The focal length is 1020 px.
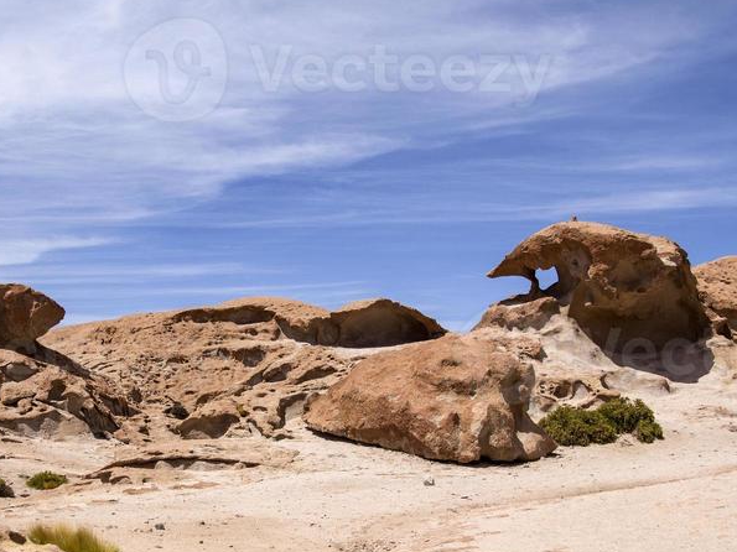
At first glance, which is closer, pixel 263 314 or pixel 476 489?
pixel 476 489

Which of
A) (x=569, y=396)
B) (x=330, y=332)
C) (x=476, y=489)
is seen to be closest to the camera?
(x=476, y=489)

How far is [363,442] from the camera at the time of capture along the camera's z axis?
18.8 m

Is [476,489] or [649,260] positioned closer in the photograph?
[476,489]

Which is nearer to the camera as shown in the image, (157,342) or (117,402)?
(117,402)

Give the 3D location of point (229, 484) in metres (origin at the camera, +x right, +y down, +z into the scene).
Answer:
(-2.21, 3.34, 15.79)

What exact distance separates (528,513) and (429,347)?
7130 millimetres

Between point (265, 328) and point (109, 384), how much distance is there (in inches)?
216

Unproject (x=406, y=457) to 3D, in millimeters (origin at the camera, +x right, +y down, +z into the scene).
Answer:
(656, 3216, 17778)

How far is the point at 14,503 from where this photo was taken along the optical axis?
13.8m

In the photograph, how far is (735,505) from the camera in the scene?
38.1 ft

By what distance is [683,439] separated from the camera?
20.1m

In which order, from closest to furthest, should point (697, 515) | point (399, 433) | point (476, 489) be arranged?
point (697, 515) → point (476, 489) → point (399, 433)

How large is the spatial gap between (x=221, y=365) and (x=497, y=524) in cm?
1777

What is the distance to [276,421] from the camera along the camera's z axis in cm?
2086

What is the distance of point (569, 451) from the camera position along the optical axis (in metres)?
18.6

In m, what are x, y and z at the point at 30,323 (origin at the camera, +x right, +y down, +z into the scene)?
(-8.64, 1.22, 25.22)

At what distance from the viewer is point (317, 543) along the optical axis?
1215cm

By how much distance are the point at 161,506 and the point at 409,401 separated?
5977 mm

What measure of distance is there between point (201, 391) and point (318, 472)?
11948mm

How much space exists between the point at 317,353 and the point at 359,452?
6019 mm

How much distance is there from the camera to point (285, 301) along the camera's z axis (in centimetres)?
3214

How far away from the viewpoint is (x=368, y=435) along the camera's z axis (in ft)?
61.3
